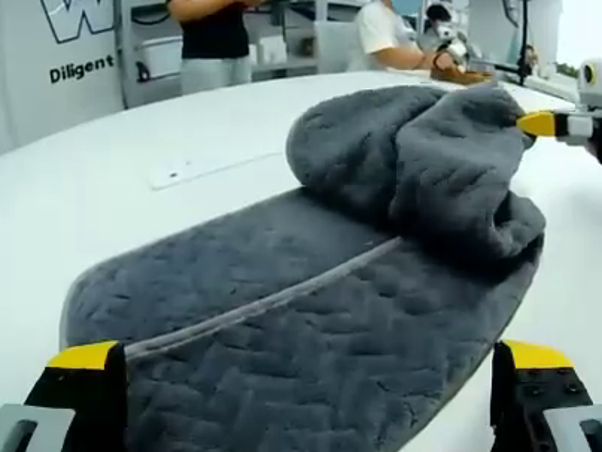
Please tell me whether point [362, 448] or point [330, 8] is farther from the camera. Looking at point [362, 448] and point [330, 8], the one further back is point [330, 8].
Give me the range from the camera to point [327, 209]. Point [327, 209] is at a depth of 11.1 inches.
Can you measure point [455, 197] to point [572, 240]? The 3D distance between point [455, 197] and point [572, 240] comes to 6.4 inches.
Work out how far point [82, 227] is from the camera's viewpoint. From the lens, point [82, 227] is about 10.7 inches away.
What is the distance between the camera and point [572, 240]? From the lens, point [572, 240] is about 8.8 inches away.
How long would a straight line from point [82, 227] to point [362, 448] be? The 3D distance between point [82, 227] and point [362, 448] comes to 12.3 inches.
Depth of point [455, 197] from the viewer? The depth of point [455, 197] is 7.9 inches.
